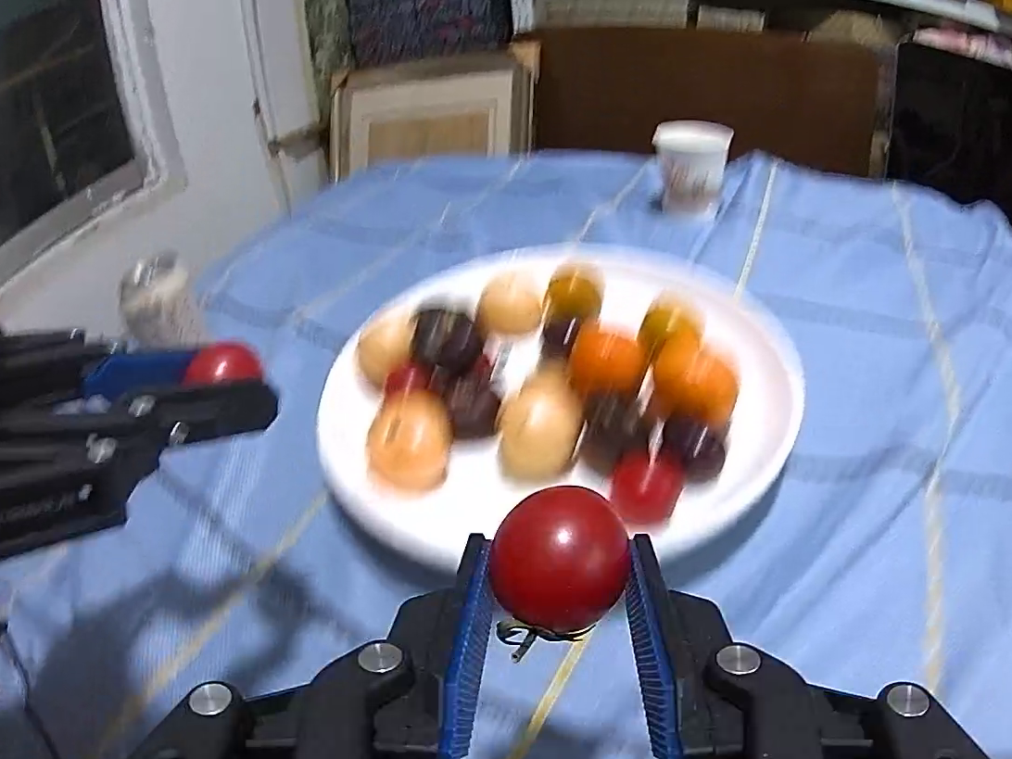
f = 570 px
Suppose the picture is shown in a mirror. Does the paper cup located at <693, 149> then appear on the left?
yes
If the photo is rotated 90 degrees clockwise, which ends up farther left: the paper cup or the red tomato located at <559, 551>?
the red tomato
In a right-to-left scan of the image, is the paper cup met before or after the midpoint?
before
